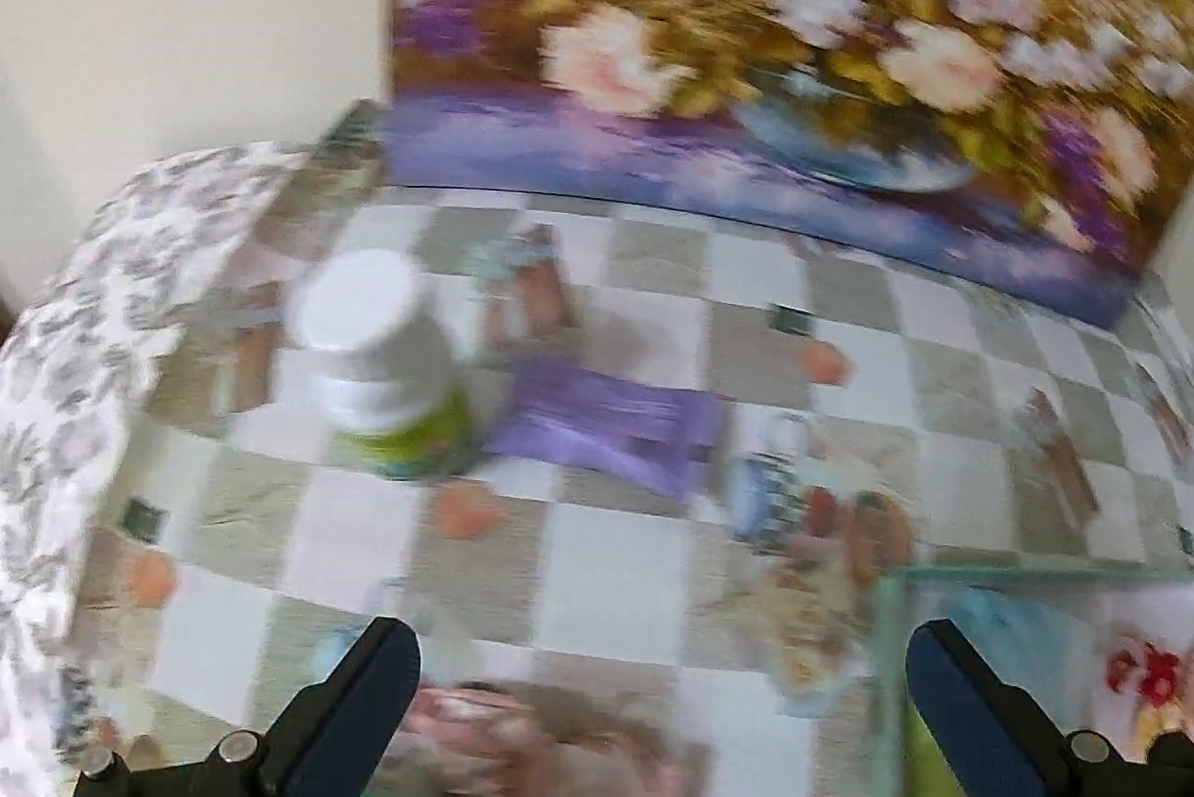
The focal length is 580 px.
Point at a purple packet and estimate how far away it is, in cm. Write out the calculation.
Position in the image: (653, 438)
Opposite edges: (509, 401), (712, 450)
Apparent size = √((712 - 509)² + (450 - 401)²) = 209 px
Real size ≈ 9.8 cm
Depth = focal length · real size / apparent size = 580 · 9.8 / 209 = 27.2 cm
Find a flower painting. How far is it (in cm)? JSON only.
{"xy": [956, 42], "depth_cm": 25.0}
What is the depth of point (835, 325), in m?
0.328
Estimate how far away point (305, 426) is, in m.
0.260
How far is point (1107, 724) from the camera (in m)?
0.224
